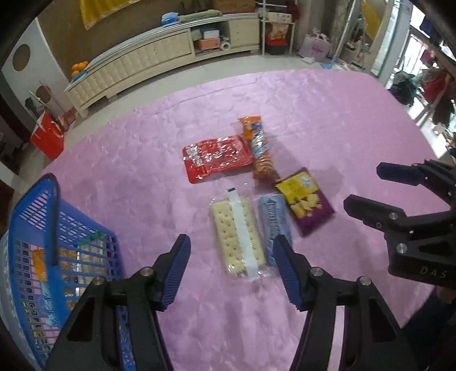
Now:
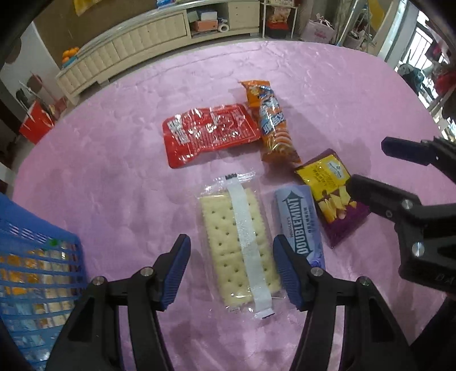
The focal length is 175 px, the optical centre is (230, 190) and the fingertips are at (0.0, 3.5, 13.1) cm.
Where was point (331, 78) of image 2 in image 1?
[313, 105]
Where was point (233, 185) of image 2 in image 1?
[233, 195]
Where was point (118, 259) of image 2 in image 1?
[150, 247]
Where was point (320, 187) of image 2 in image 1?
[292, 195]
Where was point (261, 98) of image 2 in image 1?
[252, 133]
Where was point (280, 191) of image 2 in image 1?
[262, 198]
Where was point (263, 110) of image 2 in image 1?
[254, 142]
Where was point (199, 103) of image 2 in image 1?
[209, 134]
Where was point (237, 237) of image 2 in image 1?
[235, 227]
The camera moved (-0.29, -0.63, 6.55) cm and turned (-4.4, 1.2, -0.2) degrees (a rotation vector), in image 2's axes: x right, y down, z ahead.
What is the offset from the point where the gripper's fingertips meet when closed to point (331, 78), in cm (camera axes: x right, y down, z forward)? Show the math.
In image 1: (313, 105)
Lens distortion: too large to triangulate
Depth by eye ≈ 18.0 cm
Right of the camera ≈ 14.4 cm
Down from the camera ≈ -16.1 cm
Offset = (right, down, depth) − fingertips = (14.4, -16.1, 18.0) − (0.0, 3.5, 13.1) = (14.4, -19.6, 4.9) cm
Between the fingers? no
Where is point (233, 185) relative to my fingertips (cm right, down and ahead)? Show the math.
In image 1: (233, 195)
Lens distortion: small
With the camera's turn undone = (233, 195) rotated by (4.4, -1.2, 0.2) degrees = (229, 182)
Disparity in x = 229 − 233 = -4 px, too small to triangulate
Depth by eye ≈ 12.5 cm
Right of the camera = (x − centre x) × depth / focal length = (233 − 230) × 12.5 / 175 = 0.2 cm
Down from the camera = (y − centre y) × depth / focal length = (185 − 190) × 12.5 / 175 = -0.4 cm
Offset = (right, down, depth) − fingertips = (0.2, -0.4, 12.5) − (0.0, 3.5, 13.1) = (0.2, -3.9, -0.6) cm
Between the fingers? no
